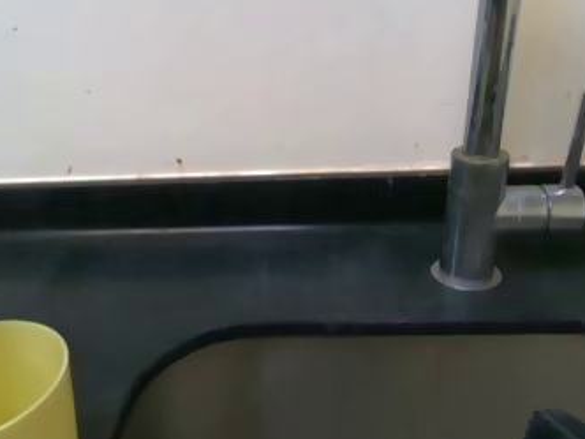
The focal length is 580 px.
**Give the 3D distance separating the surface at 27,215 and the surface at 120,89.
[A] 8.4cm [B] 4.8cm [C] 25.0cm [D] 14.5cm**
D

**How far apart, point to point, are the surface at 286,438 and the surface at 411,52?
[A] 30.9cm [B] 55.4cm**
A

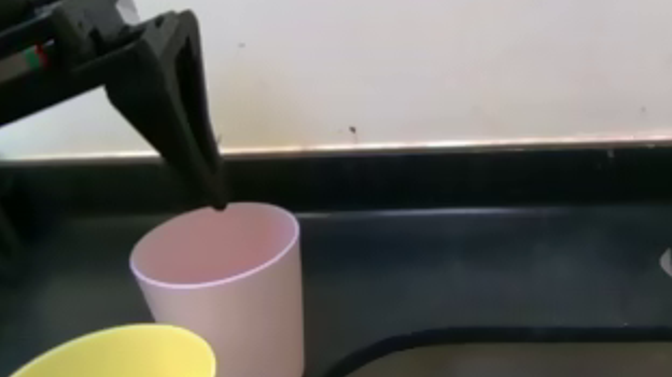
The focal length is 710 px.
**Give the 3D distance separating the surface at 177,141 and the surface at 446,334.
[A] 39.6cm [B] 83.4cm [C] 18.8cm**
C

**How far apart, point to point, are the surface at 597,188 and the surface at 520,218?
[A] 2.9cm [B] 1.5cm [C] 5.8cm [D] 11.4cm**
C

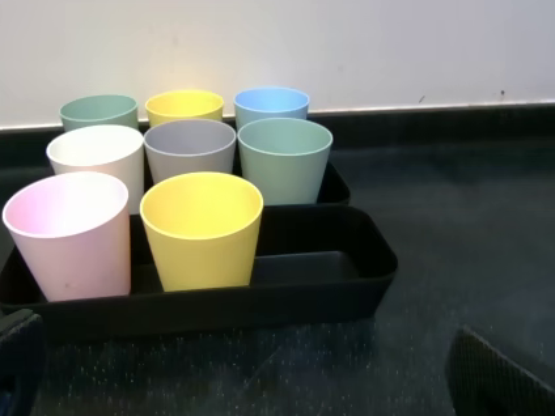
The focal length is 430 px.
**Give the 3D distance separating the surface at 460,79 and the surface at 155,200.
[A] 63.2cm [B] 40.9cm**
B

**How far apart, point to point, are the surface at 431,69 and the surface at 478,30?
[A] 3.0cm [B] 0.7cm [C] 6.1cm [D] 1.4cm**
C

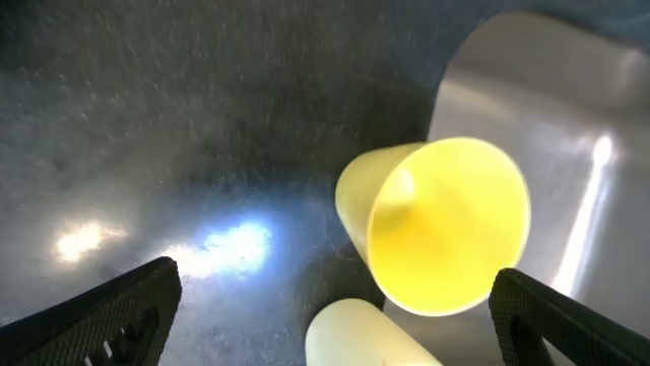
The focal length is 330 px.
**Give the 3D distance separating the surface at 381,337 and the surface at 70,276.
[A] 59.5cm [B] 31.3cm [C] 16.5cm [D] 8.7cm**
C

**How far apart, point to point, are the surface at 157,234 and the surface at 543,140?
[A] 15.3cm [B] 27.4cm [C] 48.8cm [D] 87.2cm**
B

